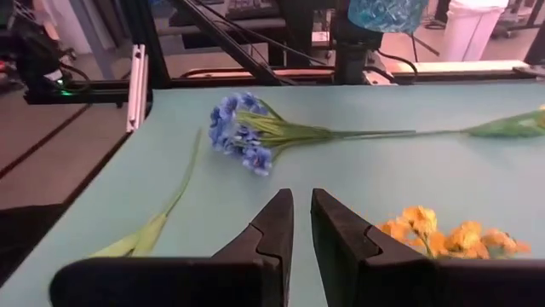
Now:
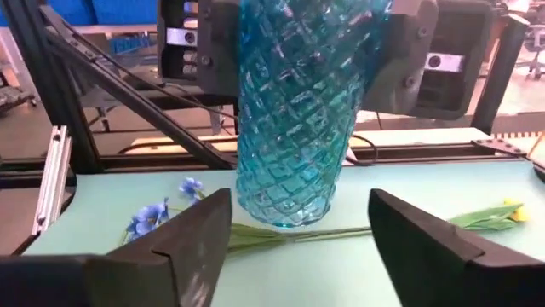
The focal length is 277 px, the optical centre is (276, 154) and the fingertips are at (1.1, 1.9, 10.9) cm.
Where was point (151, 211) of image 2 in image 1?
[229, 100]
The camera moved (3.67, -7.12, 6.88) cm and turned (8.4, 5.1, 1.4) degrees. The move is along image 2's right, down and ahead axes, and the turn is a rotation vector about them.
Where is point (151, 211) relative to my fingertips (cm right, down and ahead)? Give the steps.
Same point in image 1: (229, 100)
Lens distortion: small
Corrected for the turn = (229, 100) rotated by (-8.4, -5.1, -1.4) degrees = (203, 142)
Shift in y = 142 − 211 = -69 px
Pixels from centre = 142 − 154 = -12 px
Depth = (focal length × move down − pixels from centre × move ahead) / shift = (277 × (-7.12) − (-12) × 6.88) / (-69) = (-1972.24 − (-82.56)) / (-69) = -1889.68 / (-69) = 27.4 cm
Right of the camera ≈ -12.6 cm
Down from the camera ≈ 5.7 cm
From the fingertips = (right, down, depth) − fingertips = (-12.6, 5.7, 27.4) − (1.1, 1.9, 10.9) = (-13.7, 3.8, 16.5) cm
Would closing now pinch that exact spot? no
